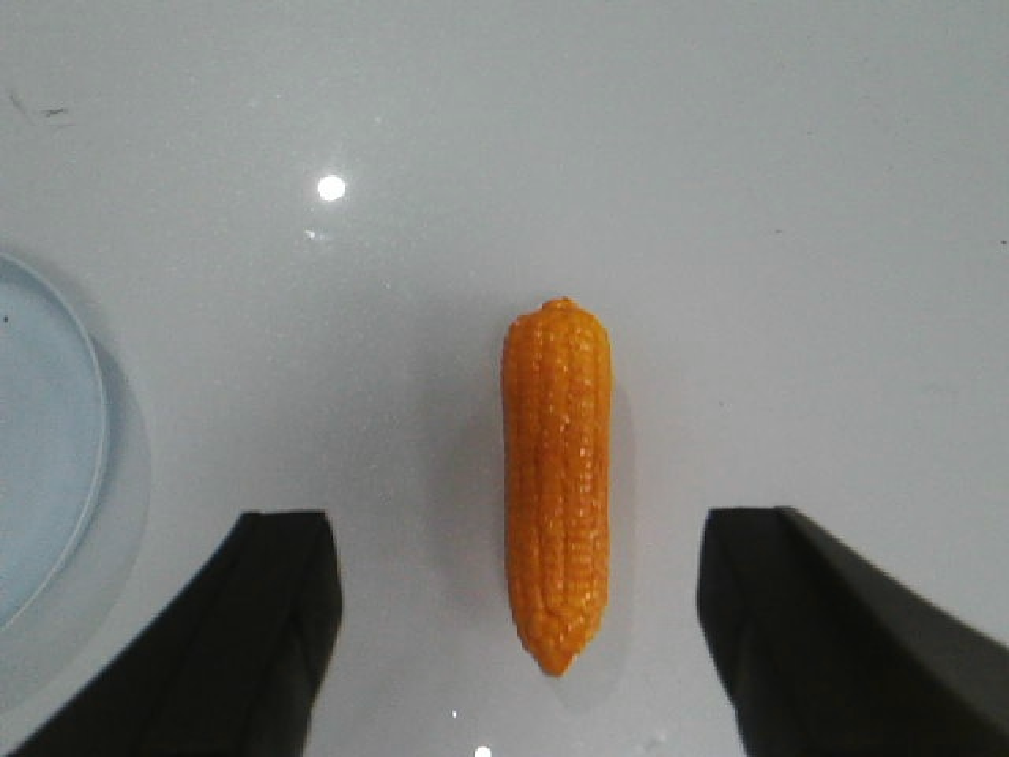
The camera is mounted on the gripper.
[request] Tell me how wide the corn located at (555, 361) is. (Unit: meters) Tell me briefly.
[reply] The corn located at (555, 361) measures 0.037 meters across.
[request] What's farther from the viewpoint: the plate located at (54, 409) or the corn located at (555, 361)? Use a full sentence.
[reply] Of the plate located at (54, 409) and the corn located at (555, 361), the more remote from the camera is the plate.
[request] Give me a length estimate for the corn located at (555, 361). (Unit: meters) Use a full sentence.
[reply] In real life, the corn located at (555, 361) is about 0.138 meters long.
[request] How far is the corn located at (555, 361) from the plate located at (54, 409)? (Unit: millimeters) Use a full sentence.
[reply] From the corn located at (555, 361) to the plate located at (54, 409) it is 219 millimeters.
